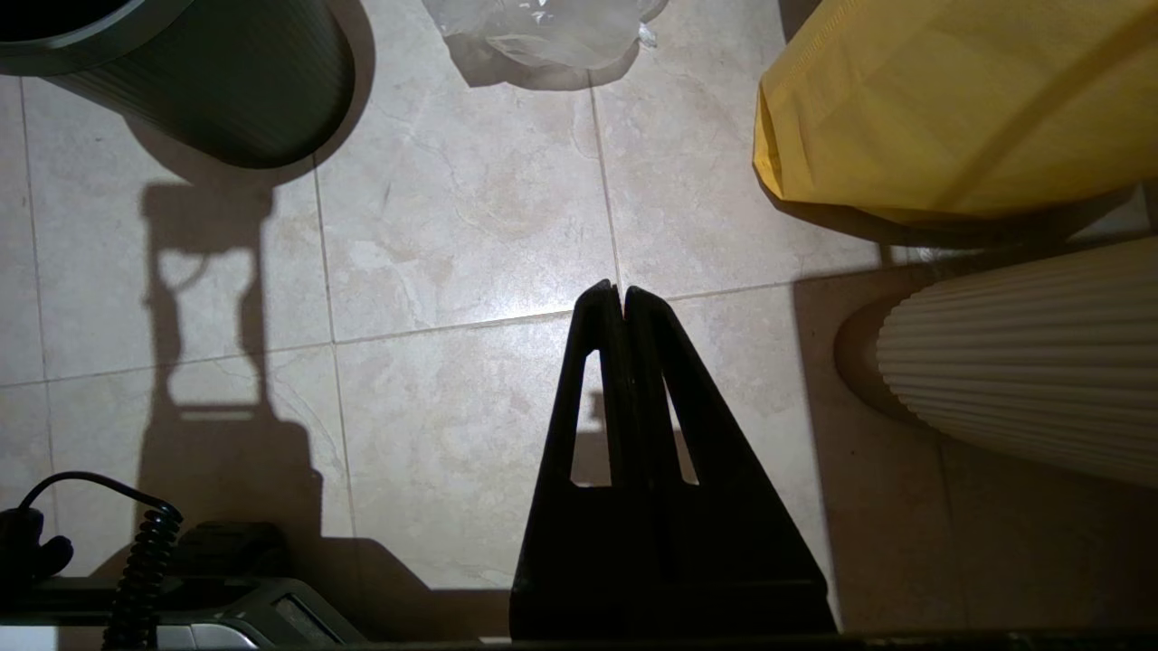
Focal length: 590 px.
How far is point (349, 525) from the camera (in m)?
0.601
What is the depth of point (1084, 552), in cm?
59.3
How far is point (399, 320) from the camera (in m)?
0.615
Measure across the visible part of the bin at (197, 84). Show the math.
Real span ≈ 26.5 cm
Opposite edges: (54, 84), (355, 84)
Span in the image = 355 - 54 = 301 px
